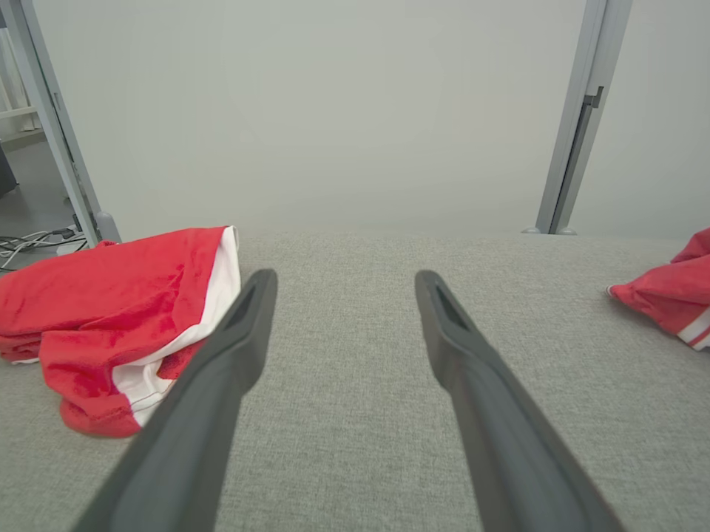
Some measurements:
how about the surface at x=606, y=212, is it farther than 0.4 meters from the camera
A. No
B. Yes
B
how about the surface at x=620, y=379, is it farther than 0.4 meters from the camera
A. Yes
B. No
B
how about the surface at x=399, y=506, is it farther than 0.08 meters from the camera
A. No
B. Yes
B
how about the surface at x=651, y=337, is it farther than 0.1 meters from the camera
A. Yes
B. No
A
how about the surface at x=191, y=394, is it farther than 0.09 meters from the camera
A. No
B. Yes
A
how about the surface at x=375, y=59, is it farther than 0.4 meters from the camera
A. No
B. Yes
B
